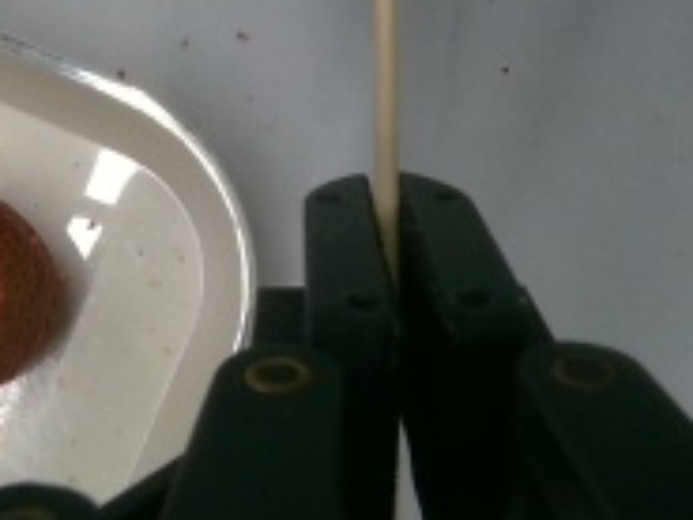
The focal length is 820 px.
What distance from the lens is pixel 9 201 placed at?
0.128 metres

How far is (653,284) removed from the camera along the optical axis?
0.463 ft

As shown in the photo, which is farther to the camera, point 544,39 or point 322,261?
point 544,39

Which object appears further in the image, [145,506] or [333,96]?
[333,96]

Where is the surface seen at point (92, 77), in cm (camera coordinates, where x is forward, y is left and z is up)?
(11.3, 3.6, 2.6)

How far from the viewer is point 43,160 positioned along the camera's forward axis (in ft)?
0.422

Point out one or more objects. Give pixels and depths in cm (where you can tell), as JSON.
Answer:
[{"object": "thin wooden skewer", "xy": [382, 28]}, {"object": "white tray", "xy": [212, 197], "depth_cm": 12.0}]

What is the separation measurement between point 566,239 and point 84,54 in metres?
0.086

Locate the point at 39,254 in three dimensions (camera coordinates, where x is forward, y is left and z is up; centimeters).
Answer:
(11.8, 4.5, 0.1)

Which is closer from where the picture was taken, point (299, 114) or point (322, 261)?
point (322, 261)

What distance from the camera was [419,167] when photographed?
0.137 m

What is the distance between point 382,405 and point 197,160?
5.3 centimetres

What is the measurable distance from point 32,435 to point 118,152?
47 mm

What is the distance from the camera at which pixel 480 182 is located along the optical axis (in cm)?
13.8

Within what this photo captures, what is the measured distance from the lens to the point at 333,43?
0.444 feet

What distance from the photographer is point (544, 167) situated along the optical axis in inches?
5.47

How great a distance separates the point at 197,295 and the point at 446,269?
0.062 metres

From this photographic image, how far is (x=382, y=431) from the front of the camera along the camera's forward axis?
0.078 m
